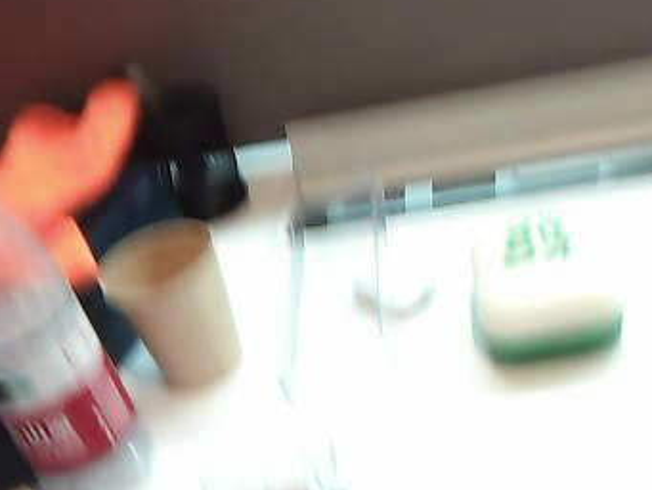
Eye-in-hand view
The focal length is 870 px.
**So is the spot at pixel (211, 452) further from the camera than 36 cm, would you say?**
Yes

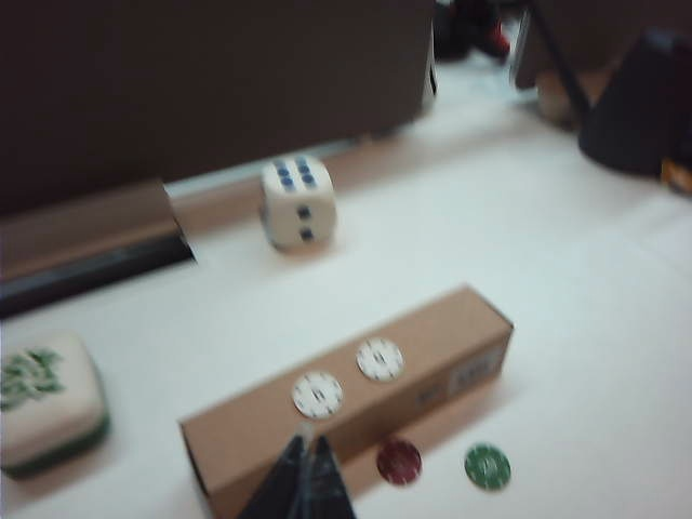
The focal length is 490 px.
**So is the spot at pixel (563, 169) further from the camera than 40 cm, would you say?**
Yes

